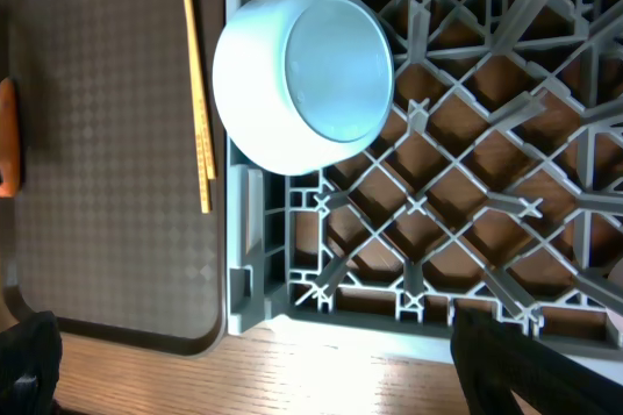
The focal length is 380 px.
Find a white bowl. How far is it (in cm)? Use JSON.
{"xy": [303, 59], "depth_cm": 19.7}
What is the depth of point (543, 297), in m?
0.26
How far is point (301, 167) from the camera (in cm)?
23.5
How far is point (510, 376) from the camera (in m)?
0.07
